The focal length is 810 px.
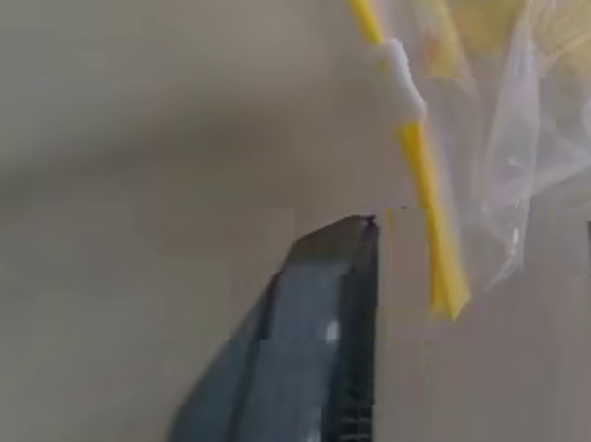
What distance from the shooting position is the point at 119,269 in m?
0.110

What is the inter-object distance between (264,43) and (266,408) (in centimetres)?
7.3

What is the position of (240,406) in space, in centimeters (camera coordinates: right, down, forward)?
(-0.4, 1.5, 6.6)

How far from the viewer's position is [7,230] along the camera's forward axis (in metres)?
0.109

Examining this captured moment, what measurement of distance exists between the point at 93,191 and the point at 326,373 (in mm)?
57

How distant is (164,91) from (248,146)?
0.015 meters

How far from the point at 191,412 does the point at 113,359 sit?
40 mm

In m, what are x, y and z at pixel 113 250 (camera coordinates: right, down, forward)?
(-0.024, 0.004, 0.111)

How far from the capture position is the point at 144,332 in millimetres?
108

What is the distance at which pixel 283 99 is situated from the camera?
123mm

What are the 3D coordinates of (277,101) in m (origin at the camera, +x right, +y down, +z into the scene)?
(-0.003, -0.018, 0.122)

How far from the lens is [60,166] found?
0.113m

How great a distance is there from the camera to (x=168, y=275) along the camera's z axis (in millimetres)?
112

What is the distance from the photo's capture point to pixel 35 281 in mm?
107

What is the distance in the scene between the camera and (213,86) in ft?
0.399

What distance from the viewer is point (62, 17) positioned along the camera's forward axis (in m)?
0.120
